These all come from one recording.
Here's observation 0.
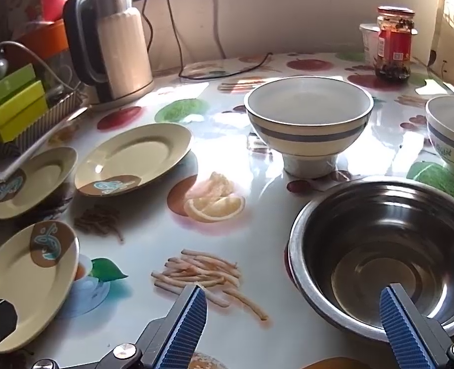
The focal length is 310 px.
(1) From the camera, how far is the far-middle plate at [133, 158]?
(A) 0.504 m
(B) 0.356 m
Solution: B
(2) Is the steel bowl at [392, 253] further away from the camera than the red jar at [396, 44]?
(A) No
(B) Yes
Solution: A
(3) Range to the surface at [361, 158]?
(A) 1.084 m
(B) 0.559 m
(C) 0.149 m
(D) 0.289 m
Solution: D
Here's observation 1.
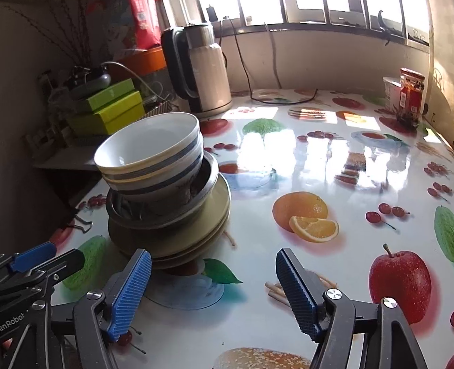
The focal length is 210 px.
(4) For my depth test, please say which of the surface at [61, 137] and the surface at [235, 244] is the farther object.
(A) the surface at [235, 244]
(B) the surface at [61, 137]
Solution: B
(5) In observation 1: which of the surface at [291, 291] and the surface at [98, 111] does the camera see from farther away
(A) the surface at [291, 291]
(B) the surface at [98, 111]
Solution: B
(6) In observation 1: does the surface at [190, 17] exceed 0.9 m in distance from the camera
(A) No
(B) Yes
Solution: A
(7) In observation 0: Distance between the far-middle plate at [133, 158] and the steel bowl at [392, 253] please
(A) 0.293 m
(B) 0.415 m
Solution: A
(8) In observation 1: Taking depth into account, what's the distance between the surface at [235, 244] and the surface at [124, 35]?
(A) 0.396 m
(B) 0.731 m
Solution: B
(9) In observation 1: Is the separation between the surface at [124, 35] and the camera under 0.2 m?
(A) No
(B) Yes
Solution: A
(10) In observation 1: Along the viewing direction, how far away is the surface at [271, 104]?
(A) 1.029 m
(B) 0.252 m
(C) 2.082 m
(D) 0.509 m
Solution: D
